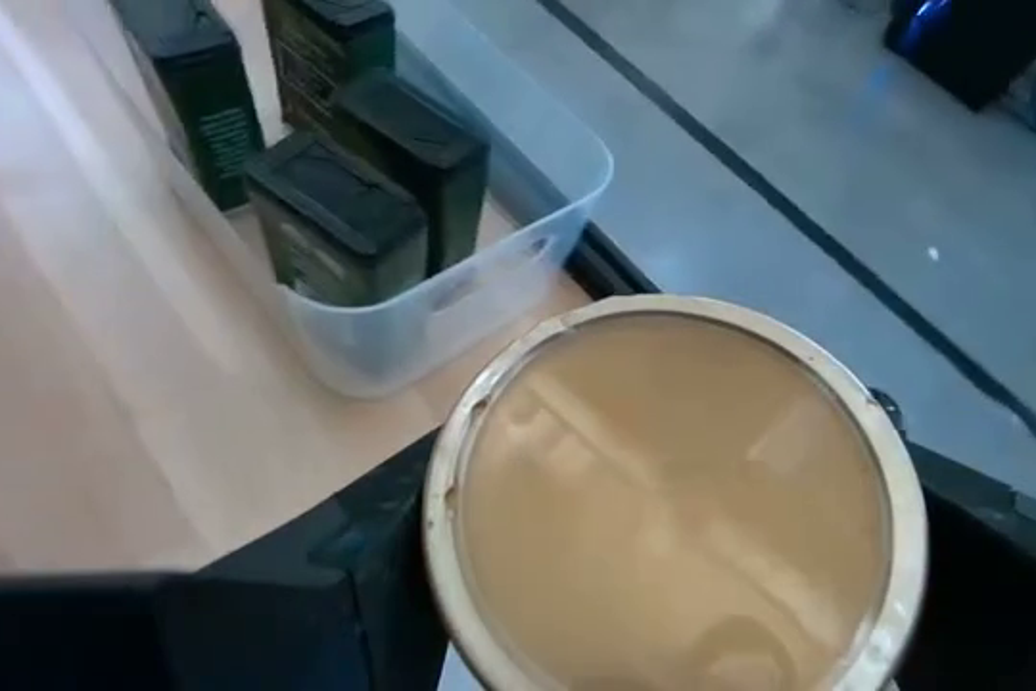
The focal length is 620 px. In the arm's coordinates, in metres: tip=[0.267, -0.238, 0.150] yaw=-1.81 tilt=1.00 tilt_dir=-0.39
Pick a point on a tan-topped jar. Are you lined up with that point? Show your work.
Tan-topped jar: at (674, 501)
Where the gripper would land if lowered vertically: (641, 450)
Error right in the image ≈ -0.005 m (as if seen from straight overhead; perspective puts the point's pixel right of the landing spot)
Error up in the image ≈ -0.020 m
Image right, in the arm's axes = (cos(yaw), sin(yaw)) = (cos(-1.81), sin(-1.81)) = (-0.237, -0.972)
Image up, in the arm's axes = (-sin(yaw), cos(yaw)) = (0.972, -0.237)
Move = error right · image right + error up · image up = -0.005 · (-0.237, -0.972) + (-0.020) · (0.972, -0.237) = (-0.018, 0.010) m
New position = tip + move = (0.267, -0.238) + (-0.018, 0.010) = (0.249, -0.228) m
Length of the move = √((-0.018)² + 0.010²) = 0.021 m
Lined up (within 0.02 m)? 0.021 ≥ 0.02, so no
